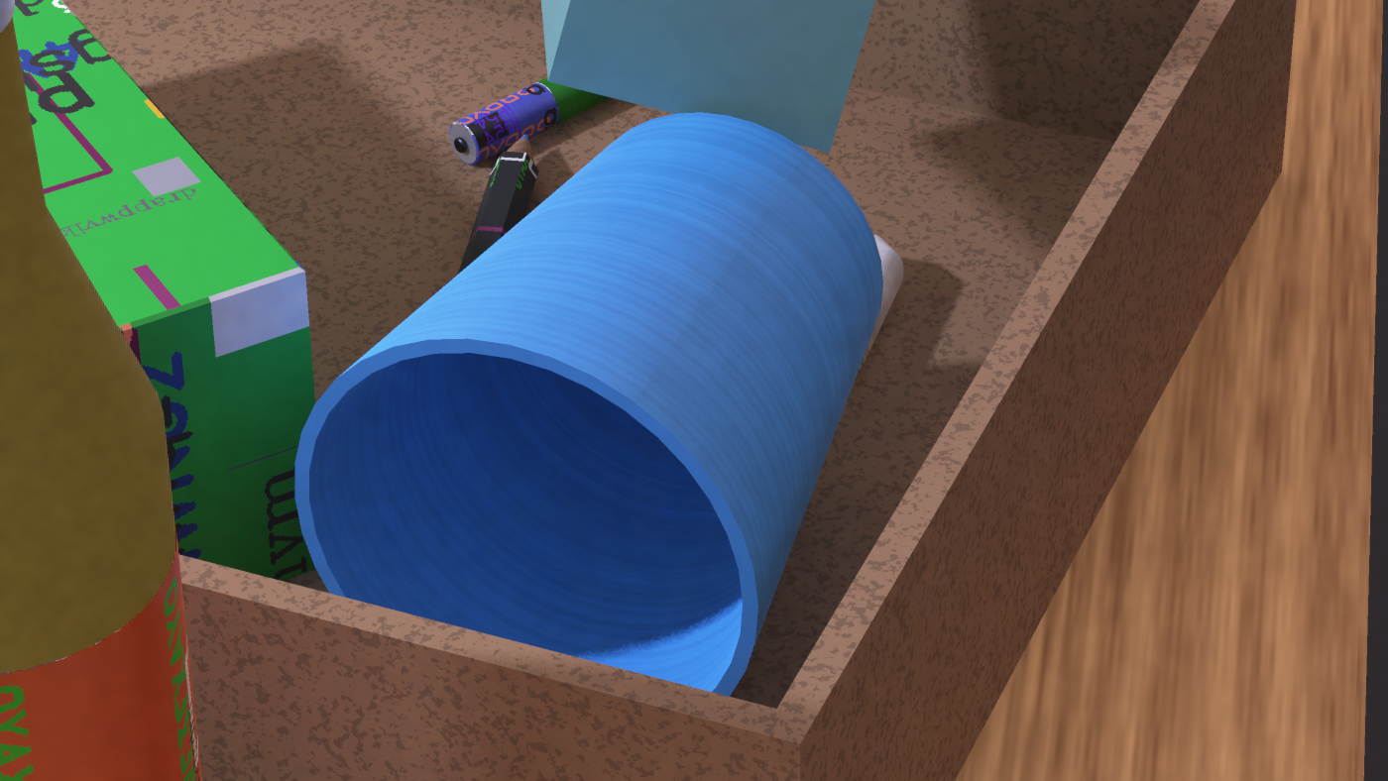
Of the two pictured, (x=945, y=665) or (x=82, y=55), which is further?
(x=82, y=55)

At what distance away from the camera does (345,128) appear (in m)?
0.979

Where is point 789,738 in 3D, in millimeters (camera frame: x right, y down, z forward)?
(15, 56, 700)

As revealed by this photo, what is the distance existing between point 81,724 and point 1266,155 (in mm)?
371

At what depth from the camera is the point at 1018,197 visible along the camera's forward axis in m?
0.953

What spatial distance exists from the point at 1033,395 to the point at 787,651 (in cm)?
7.5

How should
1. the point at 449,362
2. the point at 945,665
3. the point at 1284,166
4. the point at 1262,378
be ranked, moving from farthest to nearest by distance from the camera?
the point at 1284,166 > the point at 1262,378 > the point at 449,362 > the point at 945,665

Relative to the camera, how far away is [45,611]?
2.131 ft

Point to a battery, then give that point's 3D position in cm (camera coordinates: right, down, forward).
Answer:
(517, 119), at (-4.0, -6.1, 96.6)

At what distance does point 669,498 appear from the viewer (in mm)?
849

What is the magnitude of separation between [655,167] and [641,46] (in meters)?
0.031

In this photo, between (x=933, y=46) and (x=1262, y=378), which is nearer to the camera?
(x=1262, y=378)

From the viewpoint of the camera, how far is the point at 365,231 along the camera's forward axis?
945 mm

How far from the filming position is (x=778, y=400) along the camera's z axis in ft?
2.575

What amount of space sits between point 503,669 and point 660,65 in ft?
0.547

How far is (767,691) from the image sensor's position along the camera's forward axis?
0.820 metres

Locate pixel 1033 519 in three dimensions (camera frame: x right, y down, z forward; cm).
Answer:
(6.4, 2.4, 81.7)

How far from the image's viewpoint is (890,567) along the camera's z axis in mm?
735
